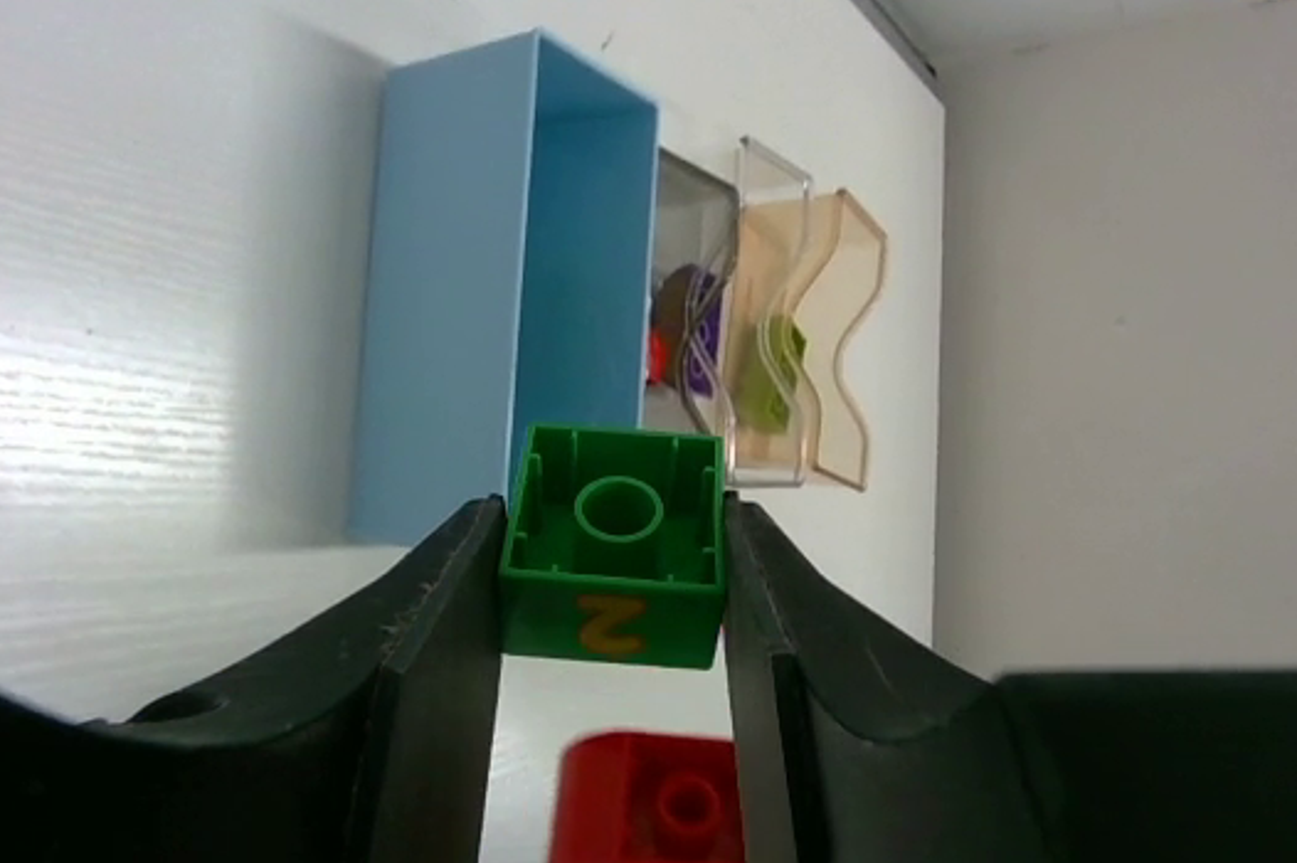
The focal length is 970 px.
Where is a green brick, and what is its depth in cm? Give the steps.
Location: (610, 575)
Edges: (607, 661), (623, 433)
Size in pixels = sqrt((623 - 607)^2 + (661 - 433)^2) = 229 px
Actual size ≈ 3.5 cm
Distance = focal length * actual size / size in pixels = 970 * 3.5 / 229 = 14.8 cm
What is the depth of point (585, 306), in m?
0.371
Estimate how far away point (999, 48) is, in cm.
92.5
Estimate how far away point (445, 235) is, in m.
0.317
